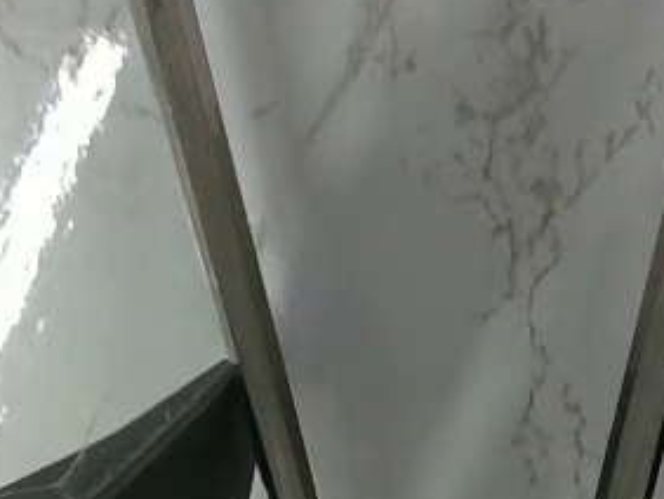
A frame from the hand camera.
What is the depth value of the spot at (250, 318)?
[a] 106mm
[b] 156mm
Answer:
b
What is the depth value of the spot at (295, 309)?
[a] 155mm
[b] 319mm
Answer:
a
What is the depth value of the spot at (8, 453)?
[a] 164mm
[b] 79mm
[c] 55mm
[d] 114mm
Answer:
a
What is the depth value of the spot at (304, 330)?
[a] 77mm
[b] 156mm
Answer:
b
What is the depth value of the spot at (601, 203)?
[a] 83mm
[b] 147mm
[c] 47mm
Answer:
b
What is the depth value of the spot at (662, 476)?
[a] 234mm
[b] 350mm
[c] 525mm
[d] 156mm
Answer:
d
